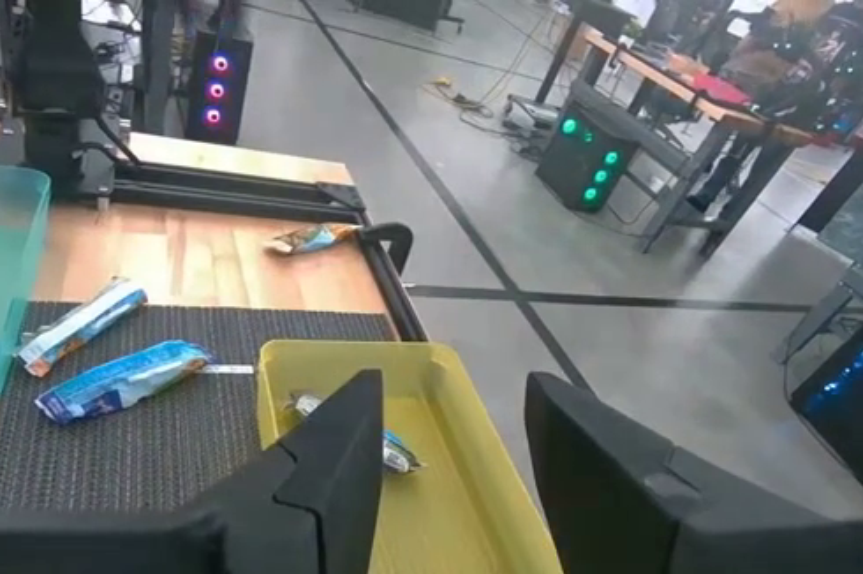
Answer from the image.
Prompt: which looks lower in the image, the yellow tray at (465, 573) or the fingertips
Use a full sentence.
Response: The yellow tray at (465, 573) is lower in the image.

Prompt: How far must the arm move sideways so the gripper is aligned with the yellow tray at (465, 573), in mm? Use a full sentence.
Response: Relative to the jaws, the side-to-side position of the yellow tray at (465, 573) is 39 millimetres to the right.

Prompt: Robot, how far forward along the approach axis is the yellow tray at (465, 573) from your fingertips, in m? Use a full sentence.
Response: Along the gripper's pointing direction, the yellow tray at (465, 573) lies ahead of the fingertips by 0.243 metres.

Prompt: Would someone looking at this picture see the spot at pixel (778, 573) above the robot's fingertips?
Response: No.

